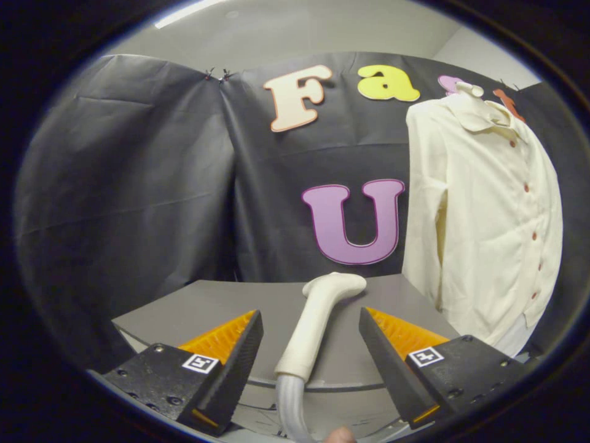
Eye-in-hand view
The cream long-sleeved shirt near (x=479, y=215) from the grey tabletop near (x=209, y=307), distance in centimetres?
46.4

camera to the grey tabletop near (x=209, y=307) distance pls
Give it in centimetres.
30.2

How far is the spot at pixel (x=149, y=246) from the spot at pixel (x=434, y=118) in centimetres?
63.0

